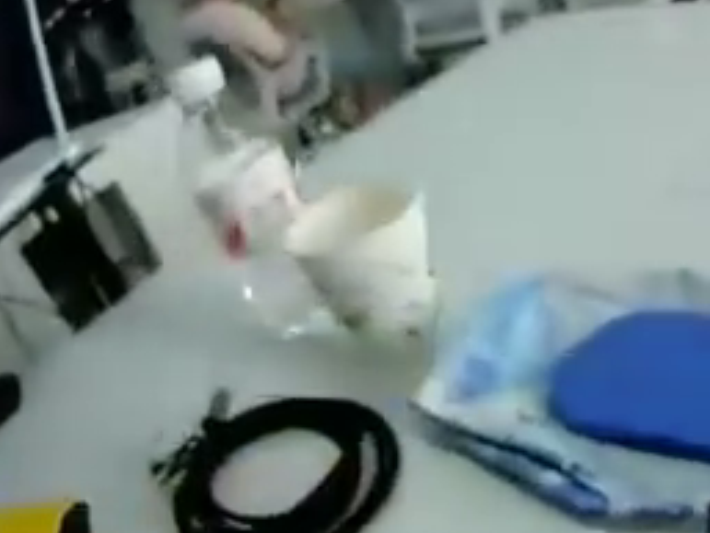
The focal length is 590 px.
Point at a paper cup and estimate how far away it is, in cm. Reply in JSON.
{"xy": [338, 252], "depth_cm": 26.7}
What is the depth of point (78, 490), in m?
0.295
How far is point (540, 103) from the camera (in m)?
0.586
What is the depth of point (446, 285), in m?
0.355
